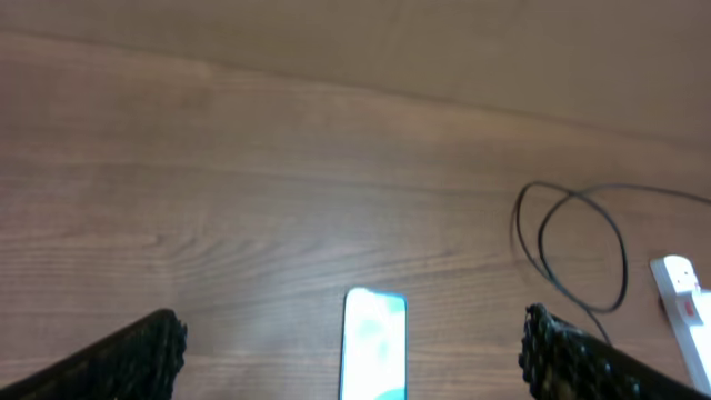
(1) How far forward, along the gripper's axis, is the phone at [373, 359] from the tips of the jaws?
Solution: 0.214 m or so.
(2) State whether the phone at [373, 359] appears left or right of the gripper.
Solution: Confirmed: right.
